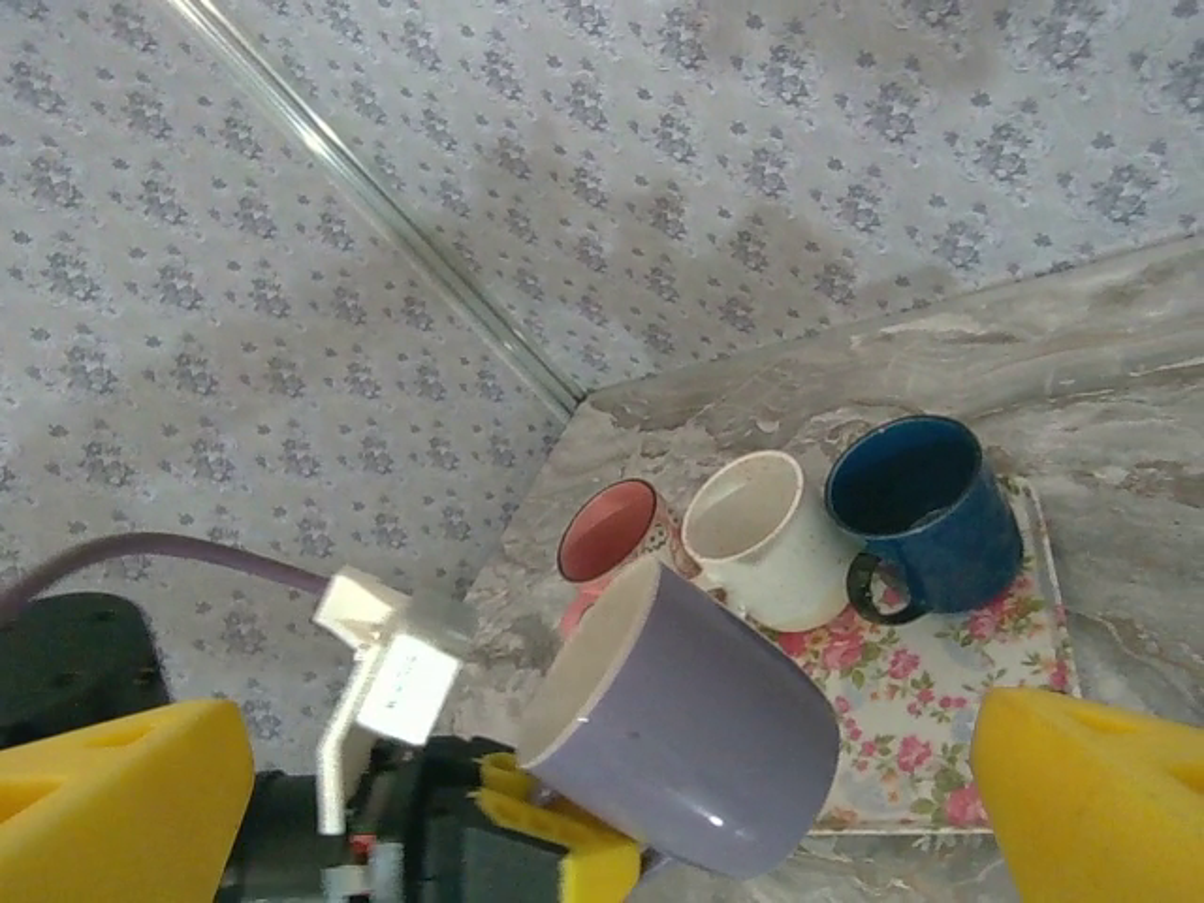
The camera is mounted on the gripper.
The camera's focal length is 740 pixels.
> Confirm or deny: the dark blue mug is wider than 6 cm. (Y/N)
Y
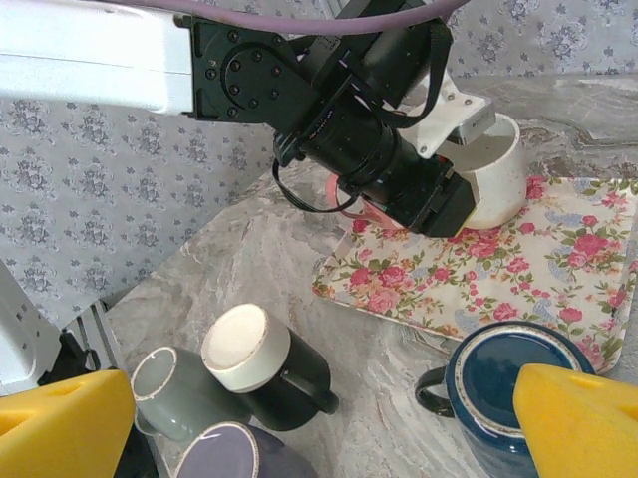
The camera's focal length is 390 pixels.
> Confirm or deny: the black mug seen at <251, 353> is wider than 5 cm. (Y/N)
Y
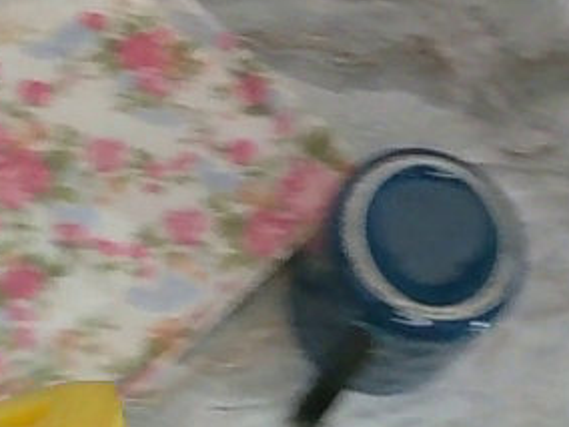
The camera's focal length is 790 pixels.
> Confirm or deny: the blue mug is wider than 4 cm. (Y/N)
Y
